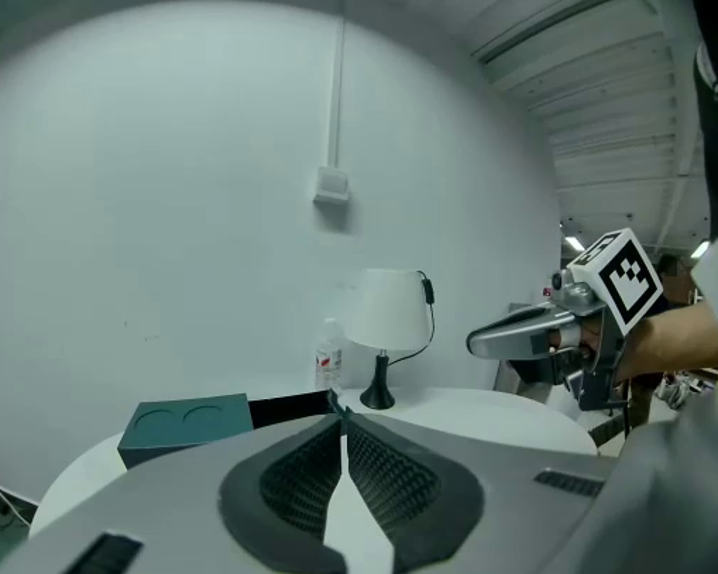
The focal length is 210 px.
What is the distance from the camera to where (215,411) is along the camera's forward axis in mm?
312

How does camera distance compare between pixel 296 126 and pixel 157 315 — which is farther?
pixel 296 126

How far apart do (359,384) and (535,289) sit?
1236mm

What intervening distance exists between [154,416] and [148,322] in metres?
0.228

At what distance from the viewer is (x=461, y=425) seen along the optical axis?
1.419 ft

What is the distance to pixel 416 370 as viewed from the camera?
0.704 m

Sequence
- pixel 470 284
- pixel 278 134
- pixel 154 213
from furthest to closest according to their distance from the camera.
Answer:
pixel 470 284 > pixel 278 134 > pixel 154 213

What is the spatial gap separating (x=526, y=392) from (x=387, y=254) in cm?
129.7

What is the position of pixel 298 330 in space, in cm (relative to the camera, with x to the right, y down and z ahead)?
(-15.6, 11.2, 52.4)

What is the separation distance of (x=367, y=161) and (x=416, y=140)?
0.783 ft

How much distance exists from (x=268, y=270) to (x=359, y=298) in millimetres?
228

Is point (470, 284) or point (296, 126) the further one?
point (470, 284)

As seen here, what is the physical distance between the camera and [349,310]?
584 mm

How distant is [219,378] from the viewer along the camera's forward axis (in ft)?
1.425

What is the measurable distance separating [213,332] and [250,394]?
0.627 feet

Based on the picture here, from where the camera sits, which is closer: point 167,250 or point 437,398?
point 167,250

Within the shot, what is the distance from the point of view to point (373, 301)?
1.503ft

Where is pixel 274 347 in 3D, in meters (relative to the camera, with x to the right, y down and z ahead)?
(-0.215, 0.152, 0.498)

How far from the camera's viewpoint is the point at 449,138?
2.452 feet

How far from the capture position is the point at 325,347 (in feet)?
1.686

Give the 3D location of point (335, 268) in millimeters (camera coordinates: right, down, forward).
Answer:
(-63, -49, 563)

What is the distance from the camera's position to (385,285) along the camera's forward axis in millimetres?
453

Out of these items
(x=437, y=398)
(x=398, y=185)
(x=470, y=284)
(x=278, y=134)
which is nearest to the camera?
(x=278, y=134)
